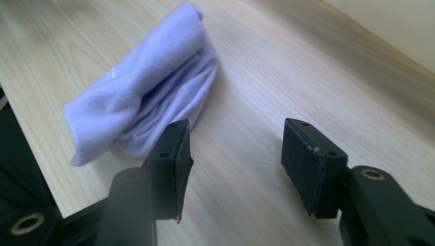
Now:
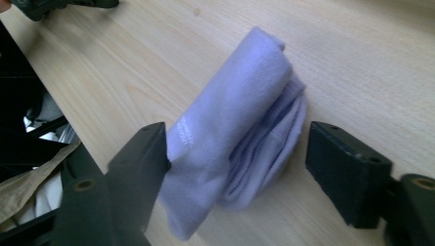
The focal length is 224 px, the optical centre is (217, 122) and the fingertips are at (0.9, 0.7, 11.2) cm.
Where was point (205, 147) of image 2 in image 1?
[121, 78]
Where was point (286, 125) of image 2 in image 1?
[196, 82]
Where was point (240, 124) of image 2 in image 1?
[153, 64]
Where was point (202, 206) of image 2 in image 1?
[104, 132]
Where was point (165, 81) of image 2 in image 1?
[109, 45]
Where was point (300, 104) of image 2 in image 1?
[211, 70]
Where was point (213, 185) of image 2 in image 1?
[120, 116]
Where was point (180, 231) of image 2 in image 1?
[77, 153]
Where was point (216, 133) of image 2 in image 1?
[132, 69]
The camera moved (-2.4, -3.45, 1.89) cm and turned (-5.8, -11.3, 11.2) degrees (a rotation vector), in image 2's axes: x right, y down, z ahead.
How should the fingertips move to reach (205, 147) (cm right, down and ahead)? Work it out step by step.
Match in image 1: (121, 78)
Lens distortion: small
Corrected for the turn = (121, 78) rotated by (5.8, 11.3, -11.2) degrees = (160, 72)
Parallax in y = 72 − 147 = -75 px
Pixels from centre = 72 − 122 = -50 px
Depth = (focal length × move down − pixels from centre × move ahead) / parallax = (224 × (-3.45) − (-50) × 1.89) / (-75) = (-772.8 − (-94.5)) / (-75) = -678.3 / (-75) = 9.0 cm
Right of the camera = (x − centre x) × depth / focal length = (205 − 217) × 9.0 / 224 = -0.5 cm
Down from the camera = (y − centre y) × depth / focal length = (147 − 122) × 9.0 / 224 = 1.0 cm
Offset = (right, down, depth) − fingertips = (-0.5, 1.0, 9.0) − (0.9, 0.7, 11.2) = (-1.4, 0.3, -2.2) cm
Between the fingers? yes
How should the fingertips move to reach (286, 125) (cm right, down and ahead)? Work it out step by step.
Match in image 1: (196, 82)
Lens distortion: small
Corrected for the turn = (196, 82) rotated by (5.8, 11.3, -11.2) degrees = (230, 59)
Parallax in y = 59 − 125 = -66 px
Pixels from centre = 59 − 122 = -63 px
Depth = (focal length × move down − pixels from centre × move ahead) / parallax = (224 × (-3.45) − (-63) × 1.89) / (-66) = (-772.8 − (-119.07)) / (-66) = -653.73 / (-66) = 9.9 cm
Right of the camera = (x − centre x) × depth / focal length = (286 − 217) × 9.9 / 224 = 3.0 cm
Down from the camera = (y − centre y) × depth / focal length = (125 − 122) × 9.9 / 224 = 0.1 cm
Offset = (right, down, depth) − fingertips = (3.0, 0.1, 9.9) − (0.9, 0.7, 11.2) = (2.1, -0.6, -1.3) cm
Between the fingers? maybe
